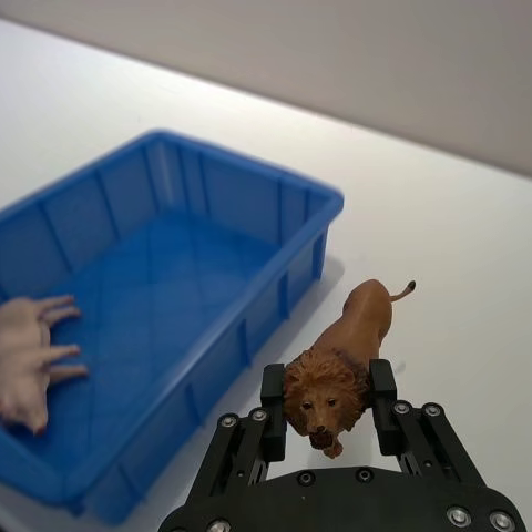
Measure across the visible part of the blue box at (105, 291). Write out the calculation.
Real size ≈ 17.9 cm
Edge pixels: (4, 210), (226, 389)
Size in pixels = √((226 − 4)² + (389 − 210)²) = 285 px
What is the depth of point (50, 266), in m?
0.31
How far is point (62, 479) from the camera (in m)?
0.16
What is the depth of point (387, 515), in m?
0.10
